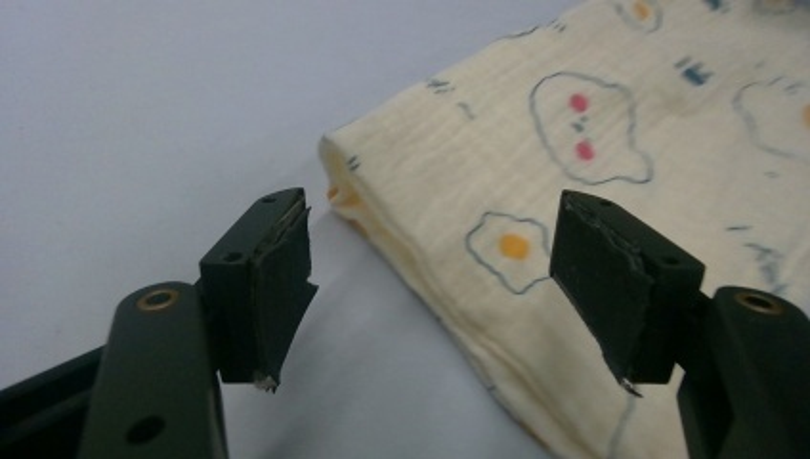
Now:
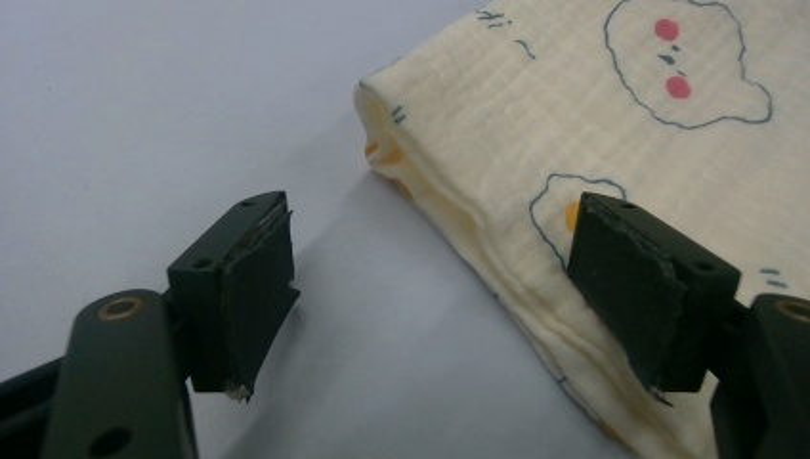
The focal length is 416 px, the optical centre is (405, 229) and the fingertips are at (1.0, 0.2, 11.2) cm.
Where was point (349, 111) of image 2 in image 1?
[310, 160]
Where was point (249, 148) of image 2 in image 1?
[220, 189]
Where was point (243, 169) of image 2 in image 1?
[215, 208]
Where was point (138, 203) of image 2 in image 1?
[113, 237]
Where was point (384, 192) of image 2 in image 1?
[344, 230]
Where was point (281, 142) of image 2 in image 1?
[250, 185]
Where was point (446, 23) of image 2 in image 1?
[398, 90]
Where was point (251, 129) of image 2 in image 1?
[221, 172]
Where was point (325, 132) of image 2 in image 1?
[290, 178]
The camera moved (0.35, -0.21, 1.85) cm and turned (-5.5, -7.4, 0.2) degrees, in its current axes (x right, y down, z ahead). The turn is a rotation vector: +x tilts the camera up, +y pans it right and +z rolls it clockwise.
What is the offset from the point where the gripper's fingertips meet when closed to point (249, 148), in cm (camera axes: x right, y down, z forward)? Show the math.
In image 1: (220, 189)
Lens distortion: small
With the camera's turn undone = (220, 189) rotated by (5.5, 7.4, -0.2) degrees = (279, 152)
Shift in x = 279 - 249 = 30 px
Pixels from centre = 279 - 405 = -126 px
Depth = (focal length × move right - pixels from centre × move ahead) / shift = (416 × 0.35 - (-126) × 1.85) / 30 = (145.6 - (-233.1)) / 30 = 378.7 / 30 = 12.6 cm
Right of the camera = (x - centre x) × depth / focal length = (249 - 405) × 12.6 / 416 = -4.7 cm
Down from the camera = (y - centre y) × depth / focal length = (148 - 229) × 12.6 / 416 = -2.5 cm
Offset = (right, down, depth) - fingertips = (-4.7, -2.5, 12.6) - (1.0, 0.2, 11.2) = (-5.7, -2.7, 1.4) cm
Between the fingers? no
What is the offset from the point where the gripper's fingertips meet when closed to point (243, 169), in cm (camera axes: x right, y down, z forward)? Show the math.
In image 1: (215, 208)
Lens distortion: small
With the camera's turn undone = (215, 208) rotated by (5.5, 7.4, -0.2) degrees = (275, 170)
Shift in x = 275 - 243 = 32 px
Pixels from centre = 275 - 405 = -130 px
Depth = (focal length × move right - pixels from centre × move ahead) / shift = (416 × 0.35 - (-130) × 1.85) / 32 = (145.6 - (-240.5)) / 32 = 386.1 / 32 = 12.1 cm
Right of the camera = (x - centre x) × depth / focal length = (243 - 405) × 12.1 / 416 = -4.7 cm
Down from the camera = (y - centre y) × depth / focal length = (169 - 229) × 12.1 / 416 = -1.7 cm
Offset = (right, down, depth) - fingertips = (-4.7, -1.7, 12.1) - (1.0, 0.2, 11.2) = (-5.7, -1.9, 0.9) cm
Between the fingers? no
